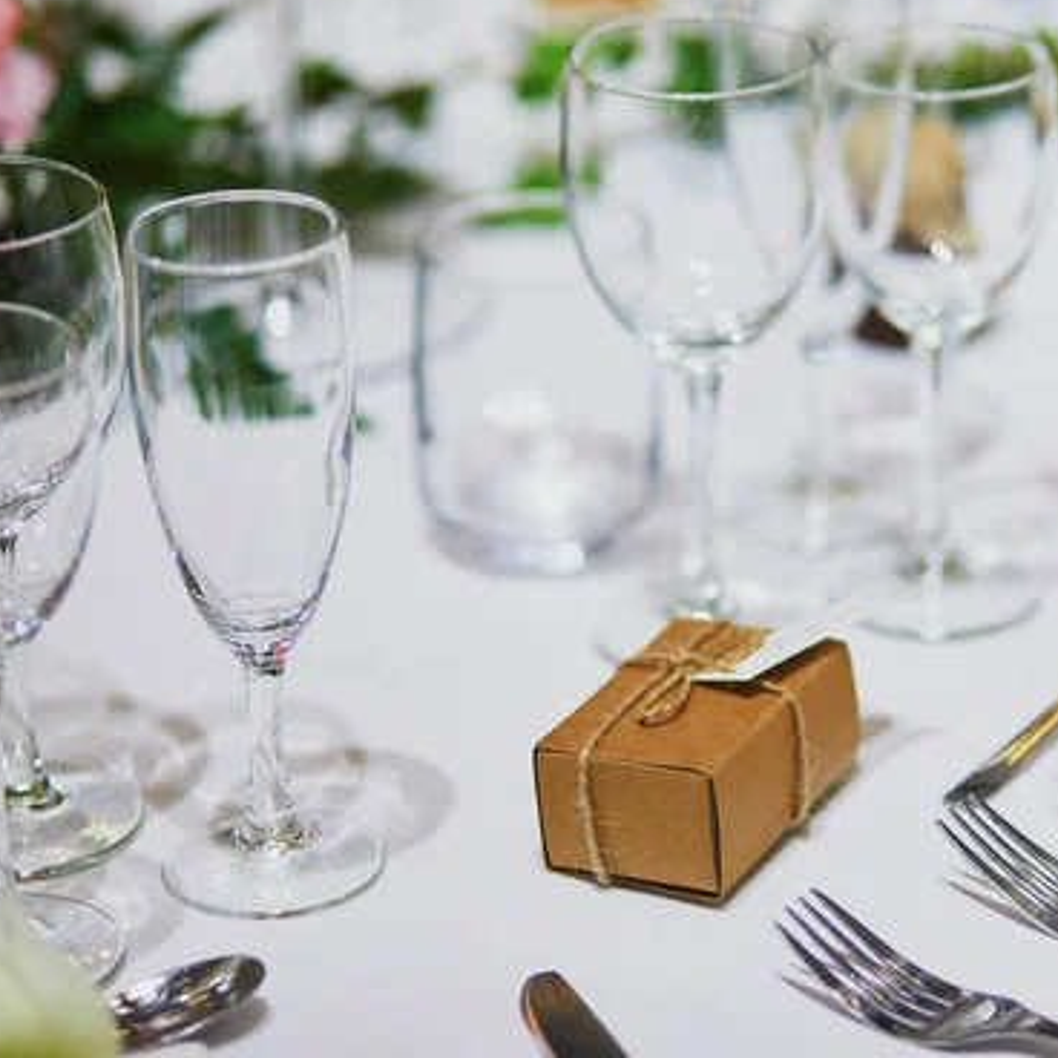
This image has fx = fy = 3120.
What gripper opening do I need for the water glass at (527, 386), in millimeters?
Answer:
I'd estimate 66 millimeters.
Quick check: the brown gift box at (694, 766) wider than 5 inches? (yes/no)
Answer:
No
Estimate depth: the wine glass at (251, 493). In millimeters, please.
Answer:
Its depth is about 677 millimeters.
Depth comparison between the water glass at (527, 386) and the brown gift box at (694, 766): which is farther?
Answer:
Probably the water glass.
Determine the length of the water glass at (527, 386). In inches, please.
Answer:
It's about 4.2 inches long.
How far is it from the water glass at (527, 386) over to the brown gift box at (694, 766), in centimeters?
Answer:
My estimate is 22.9 centimeters.
